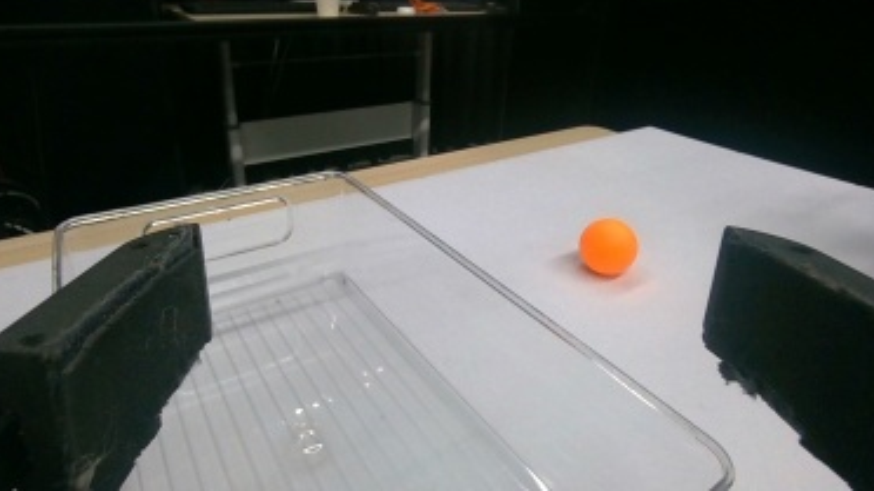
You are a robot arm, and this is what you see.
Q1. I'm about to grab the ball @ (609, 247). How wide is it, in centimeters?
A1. It measures about 4.2cm.

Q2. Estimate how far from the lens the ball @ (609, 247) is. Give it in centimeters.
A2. The depth is 35.6cm.

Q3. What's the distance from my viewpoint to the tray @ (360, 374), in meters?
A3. 0.280m from the camera.

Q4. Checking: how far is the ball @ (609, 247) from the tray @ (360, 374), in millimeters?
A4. Best guess: 194mm.

